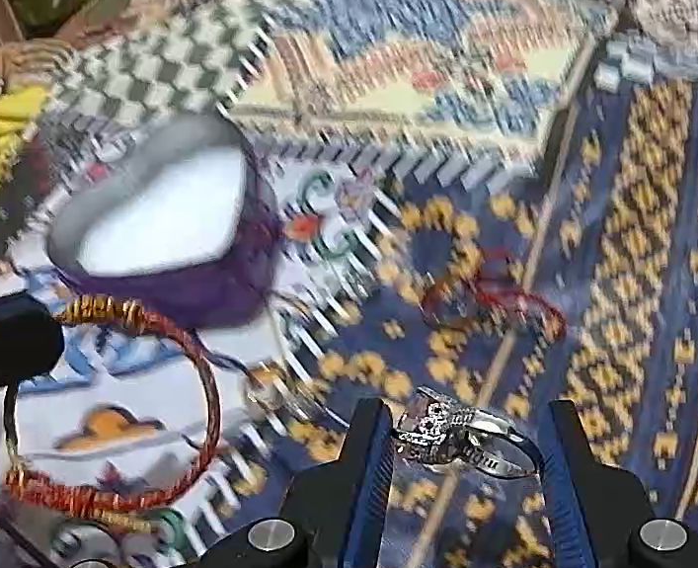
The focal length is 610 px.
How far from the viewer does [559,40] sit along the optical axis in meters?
0.27

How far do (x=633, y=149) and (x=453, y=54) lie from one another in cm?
10.1

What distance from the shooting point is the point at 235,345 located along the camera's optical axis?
0.748 feet

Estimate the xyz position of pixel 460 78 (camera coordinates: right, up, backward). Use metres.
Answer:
(0.049, 0.094, -0.264)

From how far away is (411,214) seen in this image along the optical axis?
24.1cm

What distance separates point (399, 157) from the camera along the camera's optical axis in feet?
0.81

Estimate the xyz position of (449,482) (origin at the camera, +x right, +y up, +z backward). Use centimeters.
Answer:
(2.9, -6.0, -17.5)

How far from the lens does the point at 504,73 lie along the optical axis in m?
0.26

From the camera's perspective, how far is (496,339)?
206 millimetres

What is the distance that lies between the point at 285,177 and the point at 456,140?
8.2 cm

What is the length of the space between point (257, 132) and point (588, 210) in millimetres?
165

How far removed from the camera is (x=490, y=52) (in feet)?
0.89

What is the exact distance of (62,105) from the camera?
347 millimetres

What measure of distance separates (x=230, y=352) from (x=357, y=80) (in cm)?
13.9

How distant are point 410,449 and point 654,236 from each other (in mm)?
136

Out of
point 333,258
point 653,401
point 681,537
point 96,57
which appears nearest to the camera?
point 681,537

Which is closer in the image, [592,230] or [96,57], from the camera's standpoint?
[592,230]

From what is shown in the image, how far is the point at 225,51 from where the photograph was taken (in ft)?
1.09

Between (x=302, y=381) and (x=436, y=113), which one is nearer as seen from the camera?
(x=302, y=381)

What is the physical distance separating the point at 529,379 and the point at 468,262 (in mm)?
53

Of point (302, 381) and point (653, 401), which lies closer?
point (653, 401)

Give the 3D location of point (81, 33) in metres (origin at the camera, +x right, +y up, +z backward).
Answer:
(-0.541, 0.474, -1.041)

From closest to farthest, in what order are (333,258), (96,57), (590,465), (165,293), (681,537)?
(681,537)
(590,465)
(165,293)
(333,258)
(96,57)
